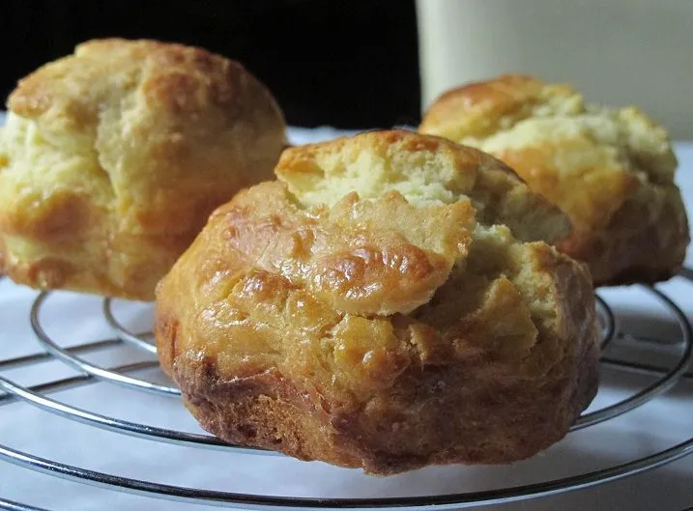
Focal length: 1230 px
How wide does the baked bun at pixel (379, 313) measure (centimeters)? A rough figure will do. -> 7 cm
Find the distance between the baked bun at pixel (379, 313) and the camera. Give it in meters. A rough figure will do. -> 0.19 m
